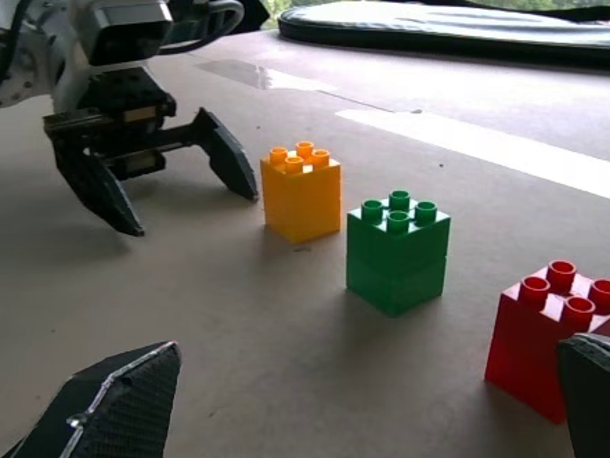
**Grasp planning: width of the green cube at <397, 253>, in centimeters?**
4 cm

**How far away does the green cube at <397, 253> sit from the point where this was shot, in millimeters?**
217 mm

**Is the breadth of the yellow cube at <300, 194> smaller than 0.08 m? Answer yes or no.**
yes

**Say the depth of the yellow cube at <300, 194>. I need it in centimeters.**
28 cm

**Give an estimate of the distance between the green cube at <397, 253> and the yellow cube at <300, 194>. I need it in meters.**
0.08 m

